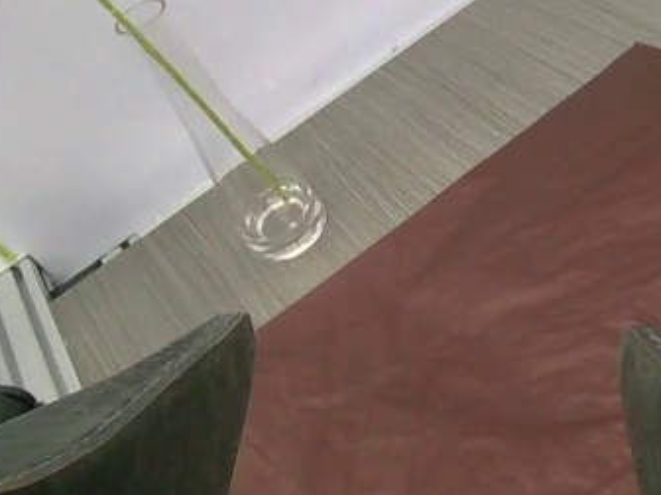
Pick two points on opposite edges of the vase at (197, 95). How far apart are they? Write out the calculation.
Physical size ≈ 21.7 cm
Opposite edges: (137, 4), (303, 253)
Size in pixels = √((303 - 137)² + (253 - 4)²) = 299 px
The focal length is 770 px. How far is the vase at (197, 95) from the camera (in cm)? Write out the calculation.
Distance = focal length · physical size / size in pixels = 770 · 21.7 / 299 = 55.9 cm
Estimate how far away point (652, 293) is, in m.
0.480
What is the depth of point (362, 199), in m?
0.623
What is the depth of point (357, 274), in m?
0.566
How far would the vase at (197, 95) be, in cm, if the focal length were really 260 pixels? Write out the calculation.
Distance = focal length · physical size / size in pixels = 260 · 21.7 / 299 = 18.9 cm
